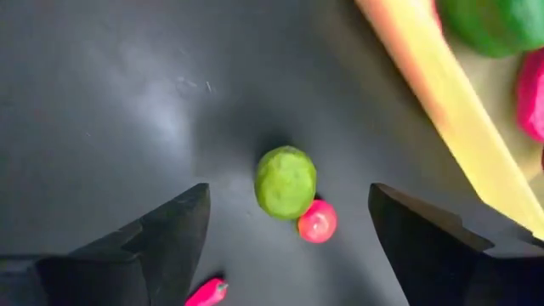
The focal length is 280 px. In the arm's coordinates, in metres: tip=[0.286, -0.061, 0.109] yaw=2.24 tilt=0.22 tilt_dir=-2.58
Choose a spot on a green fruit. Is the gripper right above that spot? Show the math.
Green fruit: pixel (286, 180)
Spot straight below the gripper: (283, 162)
Error right in the image: about 0.001 m
Error up in the image: about -0.011 m
Image right, in the arm's axes = (cos(yaw), sin(yaw)) = (cos(2.24), sin(2.24)) = (-0.620, 0.784)
Image up, in the arm's axes = (-sin(yaw), cos(yaw)) = (-0.784, -0.620)
Move = error right * image right + error up * image up = 0.001 * (-0.620, 0.784) + (-0.011) * (-0.784, -0.620) = (0.008, 0.008) m
Goal = tip + move = (0.286, -0.061) + (0.008, 0.008) = (0.294, -0.053) m
Length of the move = sqrt(0.008^2 + 0.008^2) = 0.011 m
Lined up (within 0.02 m)? 0.011 < 0.02, so yes
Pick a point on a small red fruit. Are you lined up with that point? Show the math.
Small red fruit: pixel (317, 222)
Spot straight below the gripper: (283, 162)
Error right in the image: about 0.026 m
Error up in the image: about -0.046 m
Image right, in the arm's axes = (cos(yaw), sin(yaw)) = (cos(2.24), sin(2.24)) = (-0.620, 0.784)
Image up, in the arm's axes = (-sin(yaw), cos(yaw)) = (-0.784, -0.620)
Move = error right * image right + error up * image up = 0.026 * (-0.620, 0.784) + (-0.046) * (-0.784, -0.620) = (0.020, 0.049) m
Goal = tip + move = (0.286, -0.061) + (0.020, 0.049) = (0.306, -0.012) m
Length of the move = sqrt(0.020^2 + 0.049^2) = 0.053 m
Lined up (within 0.02 m)? 0.053 >= 0.02, so no
